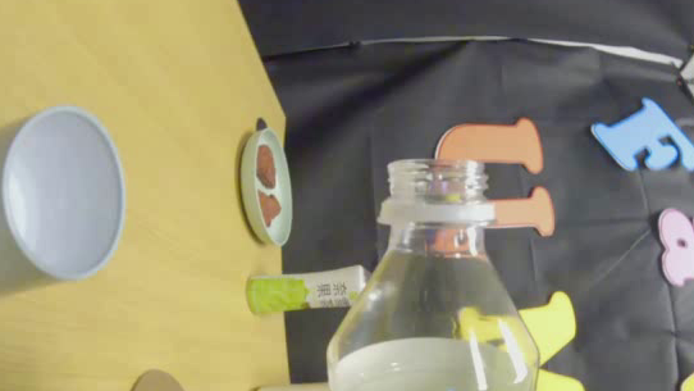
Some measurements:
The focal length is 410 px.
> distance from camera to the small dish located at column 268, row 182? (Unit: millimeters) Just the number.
748
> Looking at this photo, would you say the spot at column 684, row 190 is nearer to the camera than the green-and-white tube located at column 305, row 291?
no
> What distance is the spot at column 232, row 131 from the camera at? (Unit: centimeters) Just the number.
65.5
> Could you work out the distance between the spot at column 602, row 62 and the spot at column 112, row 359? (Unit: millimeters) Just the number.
1383
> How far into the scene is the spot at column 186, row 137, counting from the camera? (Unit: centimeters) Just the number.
50.4
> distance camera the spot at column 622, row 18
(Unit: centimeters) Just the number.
90.4
